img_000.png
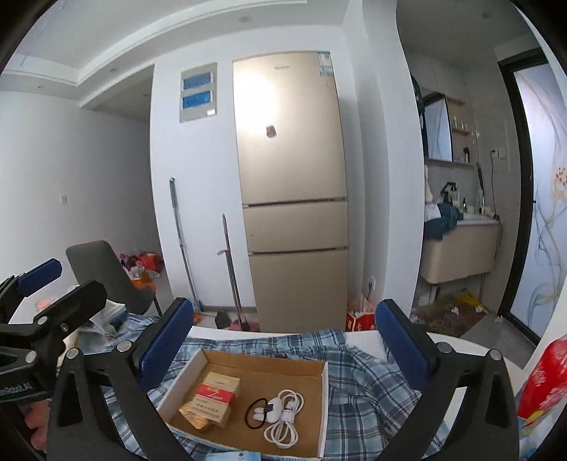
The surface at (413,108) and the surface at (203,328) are 142 cm apart.
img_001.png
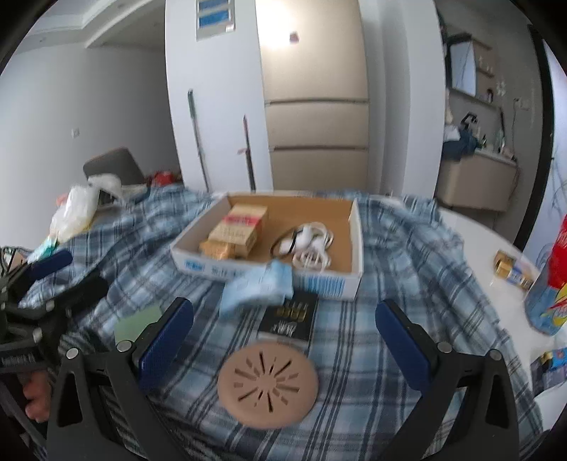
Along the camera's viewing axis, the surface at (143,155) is 258 cm out.
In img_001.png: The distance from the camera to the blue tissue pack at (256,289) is 19 cm.
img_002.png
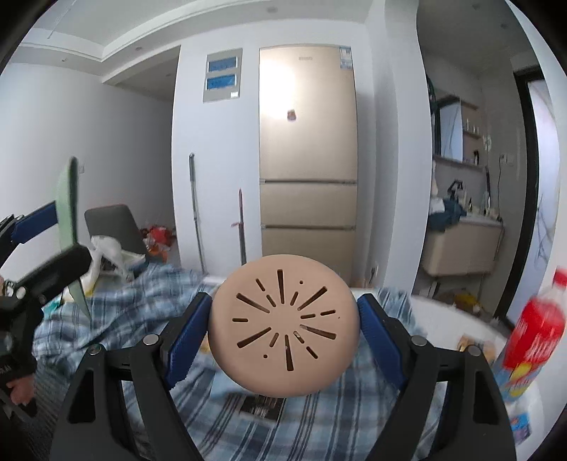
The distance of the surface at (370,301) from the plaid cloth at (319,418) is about 22 cm.
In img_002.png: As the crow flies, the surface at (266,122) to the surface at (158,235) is 242 cm.
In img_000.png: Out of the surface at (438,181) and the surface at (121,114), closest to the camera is the surface at (438,181).
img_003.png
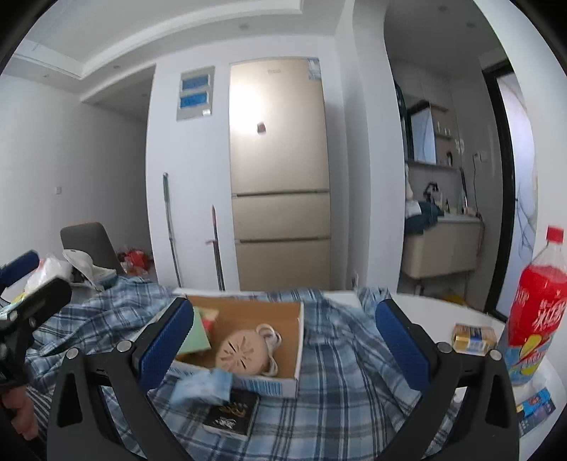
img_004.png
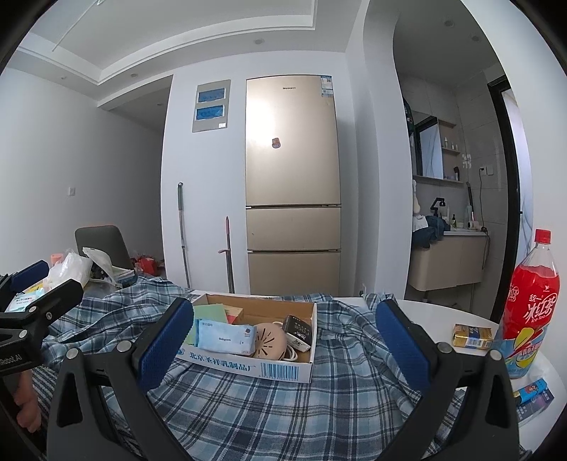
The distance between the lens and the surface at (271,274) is 123 cm.
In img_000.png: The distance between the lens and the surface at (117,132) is 223 cm.
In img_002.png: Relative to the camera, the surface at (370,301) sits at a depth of 10 cm.
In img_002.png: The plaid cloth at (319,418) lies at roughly 20 cm from the camera.
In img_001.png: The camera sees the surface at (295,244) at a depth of 28 cm.
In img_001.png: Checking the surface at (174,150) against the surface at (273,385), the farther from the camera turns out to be the surface at (174,150).
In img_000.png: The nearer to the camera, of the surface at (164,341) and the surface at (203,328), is the surface at (164,341).
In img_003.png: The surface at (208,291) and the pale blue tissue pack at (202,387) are 37 cm apart.
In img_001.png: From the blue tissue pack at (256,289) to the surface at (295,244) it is 11 cm.
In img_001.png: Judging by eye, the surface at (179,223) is 40 cm from the camera.
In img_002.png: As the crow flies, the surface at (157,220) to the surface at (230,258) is 214 cm.
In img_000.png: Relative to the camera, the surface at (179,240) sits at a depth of 168 cm.
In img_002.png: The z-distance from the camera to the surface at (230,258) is 187 cm.
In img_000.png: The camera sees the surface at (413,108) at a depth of 92 cm.
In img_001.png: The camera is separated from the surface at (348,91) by 85 cm.
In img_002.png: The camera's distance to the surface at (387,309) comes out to 42 cm.
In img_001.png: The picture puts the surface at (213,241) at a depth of 31 cm.
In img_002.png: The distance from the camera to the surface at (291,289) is 11 cm.
